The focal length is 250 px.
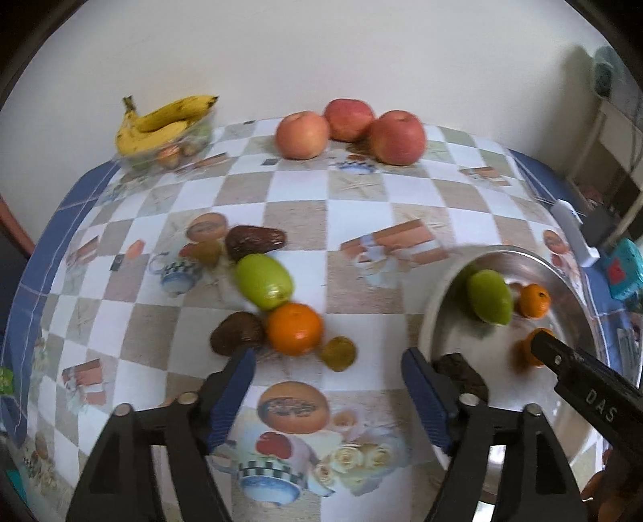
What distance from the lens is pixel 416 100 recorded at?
0.331 meters

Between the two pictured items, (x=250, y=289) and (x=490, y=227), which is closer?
(x=250, y=289)

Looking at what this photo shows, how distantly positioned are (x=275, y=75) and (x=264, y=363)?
434 mm

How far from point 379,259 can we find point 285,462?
7.27 inches

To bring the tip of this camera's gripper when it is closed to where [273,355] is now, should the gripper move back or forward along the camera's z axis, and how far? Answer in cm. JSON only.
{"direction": "forward", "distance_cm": 4.9}

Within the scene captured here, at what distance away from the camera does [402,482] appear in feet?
0.419

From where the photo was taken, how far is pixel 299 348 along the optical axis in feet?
0.523

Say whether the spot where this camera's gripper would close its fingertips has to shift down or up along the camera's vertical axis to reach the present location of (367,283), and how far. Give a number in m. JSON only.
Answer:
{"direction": "up", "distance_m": 0.034}

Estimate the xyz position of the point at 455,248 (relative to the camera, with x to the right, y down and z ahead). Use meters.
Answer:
(0.130, -0.034, 0.221)

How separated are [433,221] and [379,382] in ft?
0.551

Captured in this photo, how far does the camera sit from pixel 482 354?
0.174 m

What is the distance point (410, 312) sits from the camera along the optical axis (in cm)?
19.5

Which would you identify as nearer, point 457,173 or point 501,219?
point 501,219

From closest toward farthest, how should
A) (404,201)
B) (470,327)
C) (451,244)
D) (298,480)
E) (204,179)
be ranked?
(298,480)
(470,327)
(451,244)
(404,201)
(204,179)

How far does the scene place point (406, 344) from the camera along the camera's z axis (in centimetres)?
18.2

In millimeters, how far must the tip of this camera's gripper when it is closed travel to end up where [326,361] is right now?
36

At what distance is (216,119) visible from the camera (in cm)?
36.4

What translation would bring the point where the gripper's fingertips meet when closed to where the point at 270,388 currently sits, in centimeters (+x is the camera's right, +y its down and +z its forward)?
(-4.0, 4.3, 3.6)

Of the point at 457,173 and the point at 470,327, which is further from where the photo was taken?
the point at 457,173

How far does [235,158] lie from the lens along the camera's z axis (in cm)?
31.1

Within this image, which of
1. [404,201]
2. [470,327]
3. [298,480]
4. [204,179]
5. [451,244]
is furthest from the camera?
[204,179]

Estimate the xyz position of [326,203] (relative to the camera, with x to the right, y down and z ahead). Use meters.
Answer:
(0.001, -0.082, 0.248)

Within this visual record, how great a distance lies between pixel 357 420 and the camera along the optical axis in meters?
0.154

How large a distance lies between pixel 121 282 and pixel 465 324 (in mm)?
356

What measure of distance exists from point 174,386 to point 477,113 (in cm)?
60.8

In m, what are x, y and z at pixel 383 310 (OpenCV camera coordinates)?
(0.047, 0.023, 0.197)

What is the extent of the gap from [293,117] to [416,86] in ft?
0.790
